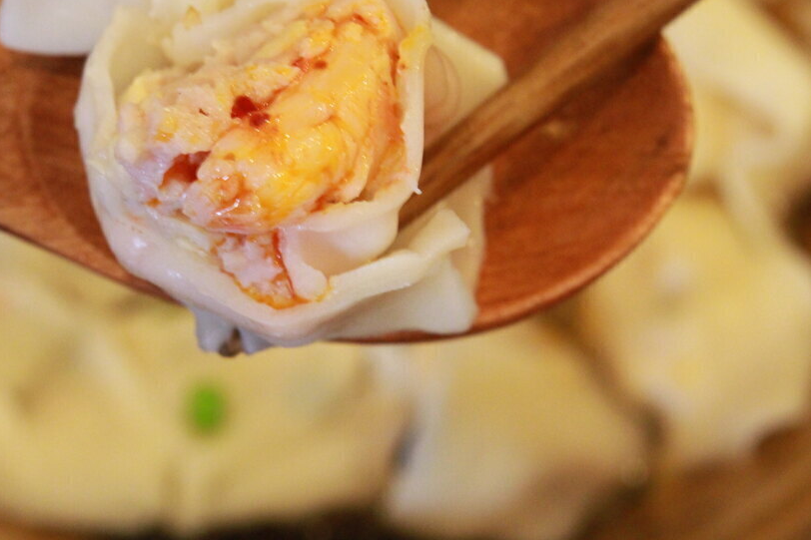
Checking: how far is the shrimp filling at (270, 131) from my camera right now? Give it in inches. approximately 4 inches
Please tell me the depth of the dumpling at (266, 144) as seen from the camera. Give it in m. approximately 0.10 meters
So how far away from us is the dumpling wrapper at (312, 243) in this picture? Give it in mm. approximately 105 millimeters
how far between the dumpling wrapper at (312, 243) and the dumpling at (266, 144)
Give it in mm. approximately 11 millimeters
